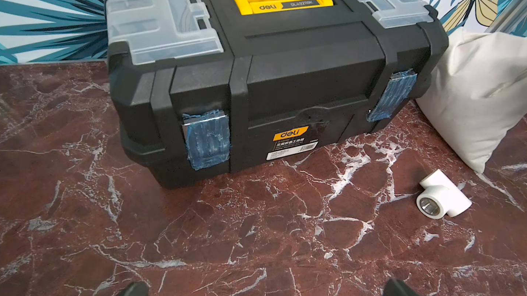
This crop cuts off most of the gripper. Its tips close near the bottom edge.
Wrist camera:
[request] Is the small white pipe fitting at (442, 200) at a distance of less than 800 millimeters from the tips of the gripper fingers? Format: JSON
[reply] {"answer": true}
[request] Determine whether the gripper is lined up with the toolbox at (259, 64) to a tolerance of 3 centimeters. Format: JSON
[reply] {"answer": false}
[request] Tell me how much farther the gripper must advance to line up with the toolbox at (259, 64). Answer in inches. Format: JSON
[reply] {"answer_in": 7.3}
